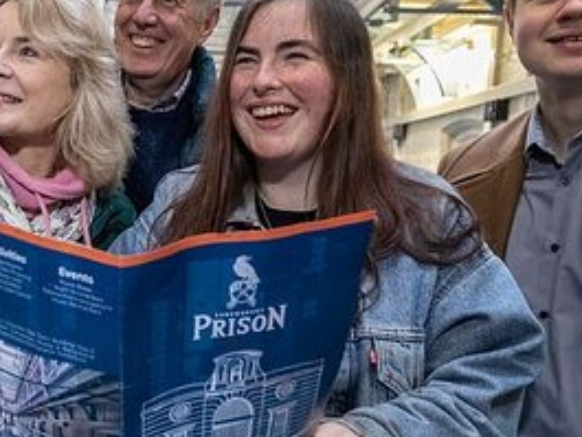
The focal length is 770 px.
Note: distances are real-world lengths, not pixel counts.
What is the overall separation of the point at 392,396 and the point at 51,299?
0.52 metres

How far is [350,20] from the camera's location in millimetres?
1162

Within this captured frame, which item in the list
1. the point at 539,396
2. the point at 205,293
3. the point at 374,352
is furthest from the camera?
the point at 539,396

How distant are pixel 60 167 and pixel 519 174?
809mm

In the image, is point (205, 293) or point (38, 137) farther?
point (38, 137)

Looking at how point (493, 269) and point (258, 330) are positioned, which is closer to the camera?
point (258, 330)

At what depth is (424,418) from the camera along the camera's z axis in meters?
0.97

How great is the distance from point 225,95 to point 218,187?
0.14 meters

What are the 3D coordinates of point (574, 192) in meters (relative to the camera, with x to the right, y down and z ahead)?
(0.45, -0.04, 1.46)

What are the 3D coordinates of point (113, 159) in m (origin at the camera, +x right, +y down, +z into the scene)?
(-0.29, -0.10, 1.23)

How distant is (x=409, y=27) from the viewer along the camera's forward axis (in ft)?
25.0

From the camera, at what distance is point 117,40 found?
6.07 ft

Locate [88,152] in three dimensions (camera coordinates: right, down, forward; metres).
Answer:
(-0.32, -0.11, 1.21)

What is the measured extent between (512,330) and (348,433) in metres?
0.29

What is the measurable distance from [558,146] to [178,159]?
78 cm

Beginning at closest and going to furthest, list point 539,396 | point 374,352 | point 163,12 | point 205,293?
point 205,293, point 374,352, point 539,396, point 163,12

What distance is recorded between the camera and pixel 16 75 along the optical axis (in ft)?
3.81

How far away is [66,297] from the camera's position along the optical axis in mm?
703

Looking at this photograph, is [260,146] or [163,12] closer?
[260,146]

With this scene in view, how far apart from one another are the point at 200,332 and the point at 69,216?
53 centimetres

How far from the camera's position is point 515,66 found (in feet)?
23.2

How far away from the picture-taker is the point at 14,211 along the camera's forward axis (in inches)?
44.2

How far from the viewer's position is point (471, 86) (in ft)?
26.0
